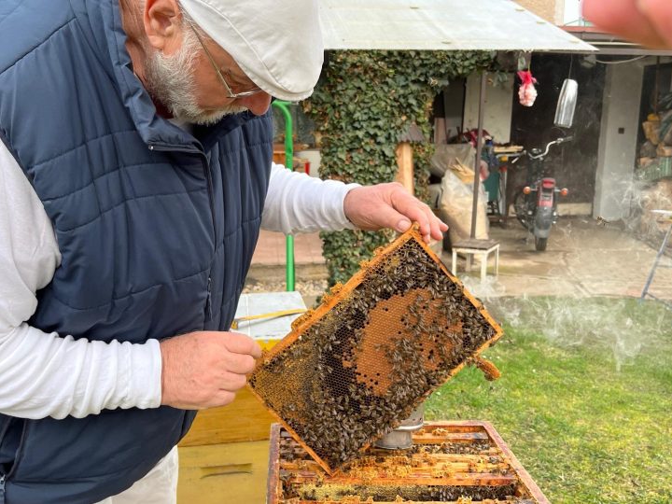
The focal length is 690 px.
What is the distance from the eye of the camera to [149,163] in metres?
1.63

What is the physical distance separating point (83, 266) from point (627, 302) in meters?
7.34

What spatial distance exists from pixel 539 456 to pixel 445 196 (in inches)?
208

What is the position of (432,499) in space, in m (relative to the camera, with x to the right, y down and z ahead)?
(0.32, 0.81, 2.27)

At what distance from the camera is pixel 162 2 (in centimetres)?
150

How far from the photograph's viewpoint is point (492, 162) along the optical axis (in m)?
11.3

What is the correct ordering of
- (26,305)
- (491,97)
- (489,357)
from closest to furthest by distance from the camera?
1. (26,305)
2. (489,357)
3. (491,97)

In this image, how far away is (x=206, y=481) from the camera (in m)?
3.17

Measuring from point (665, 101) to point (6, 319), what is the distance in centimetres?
1208

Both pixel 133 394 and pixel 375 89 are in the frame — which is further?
pixel 375 89

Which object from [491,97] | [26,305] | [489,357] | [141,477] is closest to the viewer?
[26,305]

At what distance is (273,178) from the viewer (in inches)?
98.9

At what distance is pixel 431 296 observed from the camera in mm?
2303

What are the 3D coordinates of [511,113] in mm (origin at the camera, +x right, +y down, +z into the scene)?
(3027, -2389, 11978)

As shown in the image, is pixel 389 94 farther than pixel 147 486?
Yes

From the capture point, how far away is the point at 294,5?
1.51m

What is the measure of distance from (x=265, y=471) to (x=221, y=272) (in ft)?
5.33

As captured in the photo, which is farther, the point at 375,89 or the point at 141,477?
the point at 375,89

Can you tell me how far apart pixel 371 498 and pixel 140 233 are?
3.84 ft

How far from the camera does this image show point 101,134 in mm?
1560

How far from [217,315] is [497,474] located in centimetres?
111

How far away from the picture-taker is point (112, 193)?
1573 mm

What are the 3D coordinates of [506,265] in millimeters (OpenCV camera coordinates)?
(2346, 187, 9586)
